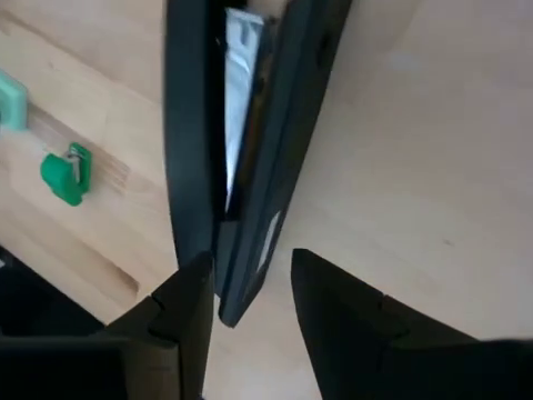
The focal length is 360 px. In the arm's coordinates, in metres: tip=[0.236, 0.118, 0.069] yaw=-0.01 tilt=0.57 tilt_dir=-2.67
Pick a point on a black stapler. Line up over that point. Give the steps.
Black stapler: at (242, 145)
Spot straight below the gripper: (313, 170)
Offset right in the image ≈ -0.019 m
Offset up in the image ≈ 0.021 m
Image right, in the arm's axes = (cos(yaw), sin(yaw)) = (cos(-0.01), sin(-0.01)) = (1.000, -0.010)
Image up, in the arm's axes = (-sin(yaw), cos(yaw)) = (0.010, 1.000)
Move = offset right × image right + offset up × image up = -0.019 × (1.000, -0.010) + 0.021 × (0.010, 1.000) = (-0.019, 0.021) m
New position = tip + move = (0.236, 0.118) + (-0.019, 0.021) = (0.217, 0.139) m
Distance to move = √((-0.019)² + 0.021²) = 0.028 m
Lined up already (within 0.02 m)? 0.028 ≥ 0.02, so no
